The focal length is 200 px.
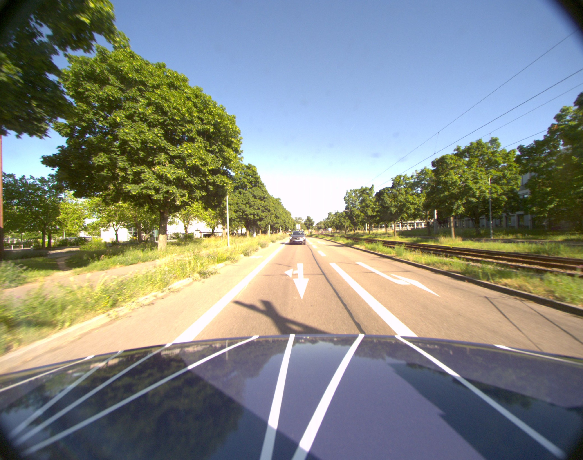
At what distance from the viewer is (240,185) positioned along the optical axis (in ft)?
119

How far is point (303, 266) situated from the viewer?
9.42m

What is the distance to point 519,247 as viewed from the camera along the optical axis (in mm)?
12803

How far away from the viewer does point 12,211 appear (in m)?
27.5

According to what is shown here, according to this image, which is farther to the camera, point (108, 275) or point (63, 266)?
point (63, 266)

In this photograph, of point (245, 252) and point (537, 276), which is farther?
point (245, 252)

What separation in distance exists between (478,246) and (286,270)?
53.4 ft

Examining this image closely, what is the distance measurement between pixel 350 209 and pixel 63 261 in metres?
53.7

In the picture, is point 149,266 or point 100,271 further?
point 149,266

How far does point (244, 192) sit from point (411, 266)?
29.8 metres

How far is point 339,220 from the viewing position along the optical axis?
6558 cm

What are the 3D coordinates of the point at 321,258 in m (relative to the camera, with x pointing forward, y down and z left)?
(12.01, 1.52, -1.72)

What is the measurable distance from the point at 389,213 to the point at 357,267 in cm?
2370

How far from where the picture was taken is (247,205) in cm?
3332

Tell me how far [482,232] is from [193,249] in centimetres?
4404

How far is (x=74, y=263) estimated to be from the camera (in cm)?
1397

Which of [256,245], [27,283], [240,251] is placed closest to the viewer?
[27,283]

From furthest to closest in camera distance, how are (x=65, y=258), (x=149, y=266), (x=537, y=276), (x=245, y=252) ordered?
1. (x=65, y=258)
2. (x=245, y=252)
3. (x=149, y=266)
4. (x=537, y=276)

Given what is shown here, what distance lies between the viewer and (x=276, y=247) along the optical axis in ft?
65.2

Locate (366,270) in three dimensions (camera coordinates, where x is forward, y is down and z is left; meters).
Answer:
(8.18, 1.53, -2.93)

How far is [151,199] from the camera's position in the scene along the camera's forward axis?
1228cm

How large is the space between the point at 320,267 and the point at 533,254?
12171 mm

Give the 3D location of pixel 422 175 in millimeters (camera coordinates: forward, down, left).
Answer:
(43910, -12273, -27961)
